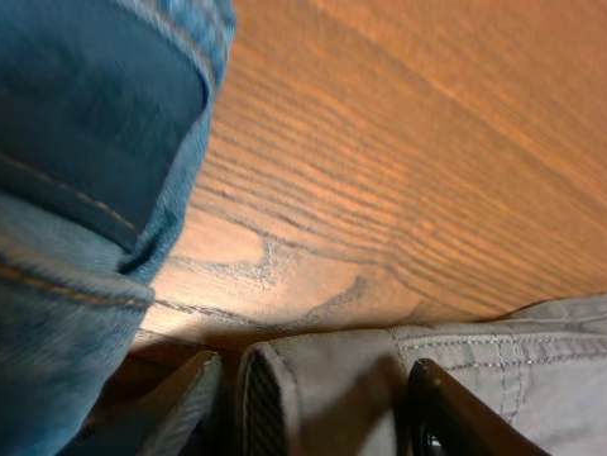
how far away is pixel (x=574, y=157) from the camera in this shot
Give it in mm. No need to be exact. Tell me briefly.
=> In camera coordinates, pixel (x=574, y=157) has a depth of 225 millimeters.
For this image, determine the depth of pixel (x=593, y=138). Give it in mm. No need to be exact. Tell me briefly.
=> Pixel (x=593, y=138) sits 239 millimeters from the camera.
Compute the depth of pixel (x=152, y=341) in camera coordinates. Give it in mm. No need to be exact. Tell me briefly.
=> The range from the camera to pixel (x=152, y=341) is 109 millimeters.
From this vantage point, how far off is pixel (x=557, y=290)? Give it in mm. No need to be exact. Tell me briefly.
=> Pixel (x=557, y=290) is at a depth of 198 millimeters.
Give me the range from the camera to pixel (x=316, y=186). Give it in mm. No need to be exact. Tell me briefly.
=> The z-distance from the camera to pixel (x=316, y=186) is 140 millimeters.
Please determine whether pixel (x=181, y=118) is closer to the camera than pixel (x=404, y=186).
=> Yep.
